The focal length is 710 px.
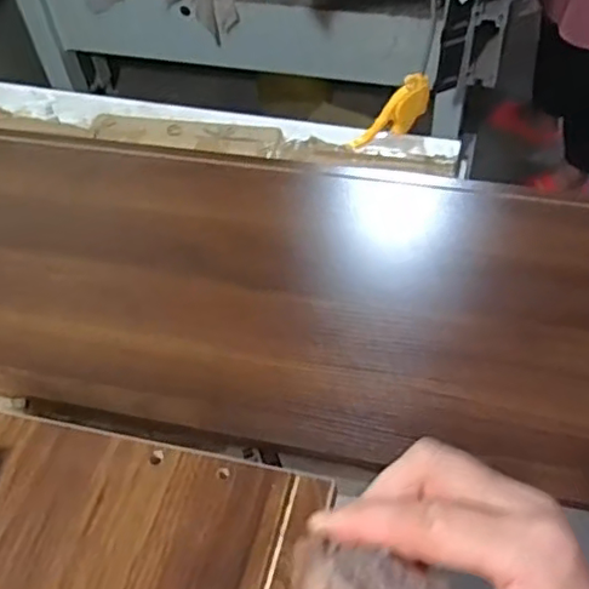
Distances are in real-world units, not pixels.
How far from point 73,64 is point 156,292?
1629mm

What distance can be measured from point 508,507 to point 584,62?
64.45 inches

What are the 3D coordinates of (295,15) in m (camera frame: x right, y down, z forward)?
(0.002, -0.686, 1.756)

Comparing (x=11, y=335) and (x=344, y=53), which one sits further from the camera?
(x=344, y=53)

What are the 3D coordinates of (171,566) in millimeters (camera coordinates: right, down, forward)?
(-49, 109, 283)

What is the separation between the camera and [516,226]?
731mm

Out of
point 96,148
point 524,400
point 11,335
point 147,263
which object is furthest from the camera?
point 96,148

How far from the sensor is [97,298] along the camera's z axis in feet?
2.339

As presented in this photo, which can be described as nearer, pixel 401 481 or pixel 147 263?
pixel 401 481

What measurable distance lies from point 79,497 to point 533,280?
55.1 cm

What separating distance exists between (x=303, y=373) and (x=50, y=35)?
1.723 meters

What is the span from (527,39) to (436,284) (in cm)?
162.6

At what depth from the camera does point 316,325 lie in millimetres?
681

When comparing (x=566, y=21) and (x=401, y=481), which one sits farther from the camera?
(x=566, y=21)

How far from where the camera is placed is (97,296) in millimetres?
715

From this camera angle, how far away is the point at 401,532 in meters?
0.250

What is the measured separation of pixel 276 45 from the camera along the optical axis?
5.992ft

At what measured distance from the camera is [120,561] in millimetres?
286

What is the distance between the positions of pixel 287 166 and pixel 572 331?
0.368 meters

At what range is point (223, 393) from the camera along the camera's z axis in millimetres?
642

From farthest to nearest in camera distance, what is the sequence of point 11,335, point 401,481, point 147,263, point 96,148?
point 96,148
point 147,263
point 11,335
point 401,481

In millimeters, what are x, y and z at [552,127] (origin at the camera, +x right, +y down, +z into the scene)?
(706, -456, 1939)

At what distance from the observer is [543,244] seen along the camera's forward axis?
71.5 cm
